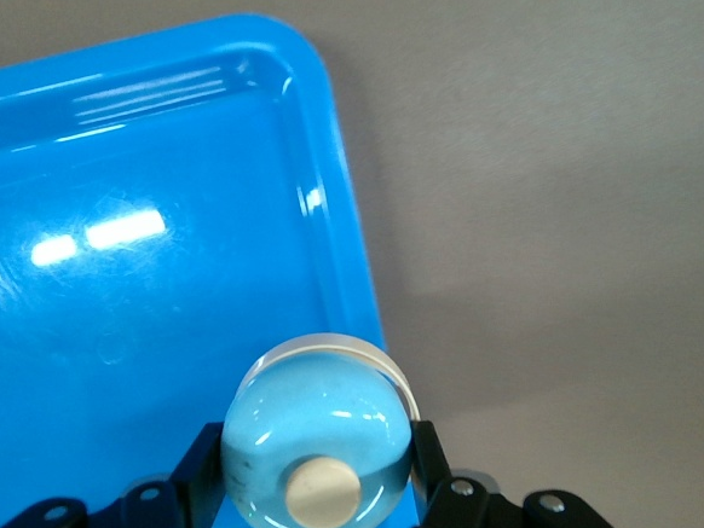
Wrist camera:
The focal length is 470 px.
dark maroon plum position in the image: not found
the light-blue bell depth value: 0.12 m
